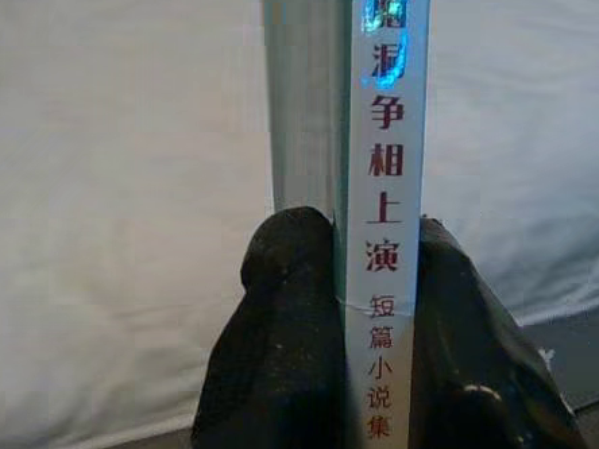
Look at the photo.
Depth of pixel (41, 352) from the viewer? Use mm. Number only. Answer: 398
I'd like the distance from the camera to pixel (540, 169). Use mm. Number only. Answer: 445
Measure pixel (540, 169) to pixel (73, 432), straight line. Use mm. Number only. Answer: 405
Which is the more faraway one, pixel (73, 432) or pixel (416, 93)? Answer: pixel (73, 432)
